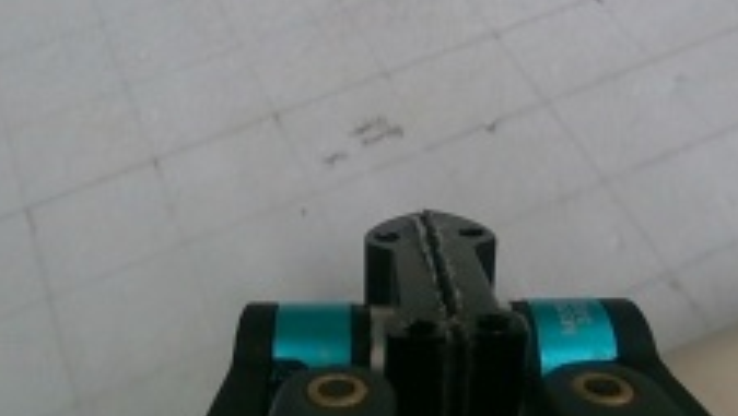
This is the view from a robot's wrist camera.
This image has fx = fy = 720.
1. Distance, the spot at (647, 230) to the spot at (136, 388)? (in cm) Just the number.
8.5
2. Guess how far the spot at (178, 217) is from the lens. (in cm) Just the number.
12.2
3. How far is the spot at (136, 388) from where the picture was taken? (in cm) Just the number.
10.6
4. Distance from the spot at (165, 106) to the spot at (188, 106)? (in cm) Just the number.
0.4
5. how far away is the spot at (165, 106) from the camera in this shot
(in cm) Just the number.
13.5
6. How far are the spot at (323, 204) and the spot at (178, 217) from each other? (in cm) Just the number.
2.5
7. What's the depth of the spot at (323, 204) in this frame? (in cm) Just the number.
12.2
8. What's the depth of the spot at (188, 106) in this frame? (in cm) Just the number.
13.5
